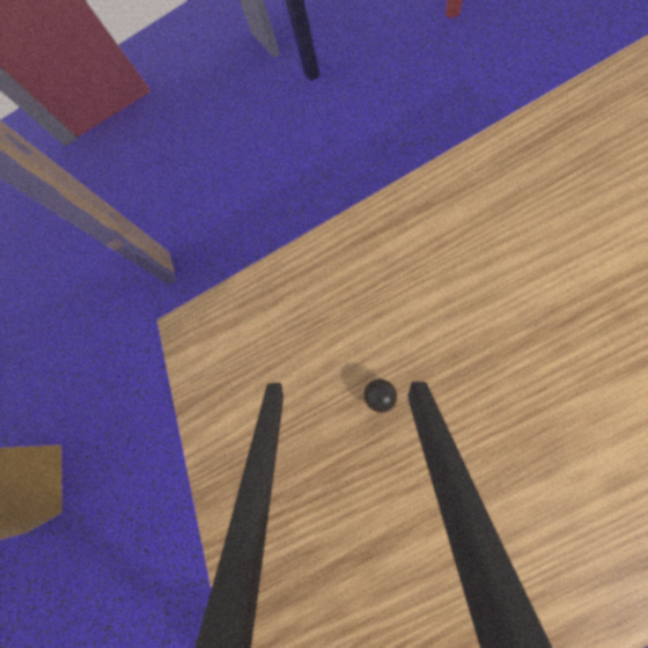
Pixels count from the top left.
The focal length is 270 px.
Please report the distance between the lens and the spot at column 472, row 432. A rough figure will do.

30 centimeters

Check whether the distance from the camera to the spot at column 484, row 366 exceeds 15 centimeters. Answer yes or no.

yes

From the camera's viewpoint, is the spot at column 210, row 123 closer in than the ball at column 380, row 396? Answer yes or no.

no

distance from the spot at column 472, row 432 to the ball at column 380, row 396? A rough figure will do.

11 centimeters

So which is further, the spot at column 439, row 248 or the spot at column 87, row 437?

the spot at column 87, row 437

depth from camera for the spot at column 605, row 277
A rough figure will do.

32 centimeters

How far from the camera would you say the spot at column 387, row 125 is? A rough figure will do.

140 centimeters

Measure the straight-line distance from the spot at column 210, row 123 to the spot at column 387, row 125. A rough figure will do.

124 centimeters

